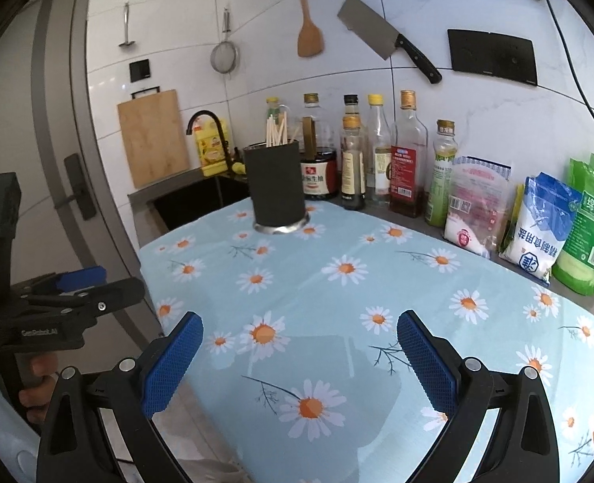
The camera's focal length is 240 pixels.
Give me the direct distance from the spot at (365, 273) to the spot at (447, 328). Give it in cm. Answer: 14.3
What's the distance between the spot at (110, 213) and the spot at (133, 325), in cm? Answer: 61.1
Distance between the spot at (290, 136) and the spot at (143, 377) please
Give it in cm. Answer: 57.1
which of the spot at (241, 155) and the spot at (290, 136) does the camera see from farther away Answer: spot at (241, 155)
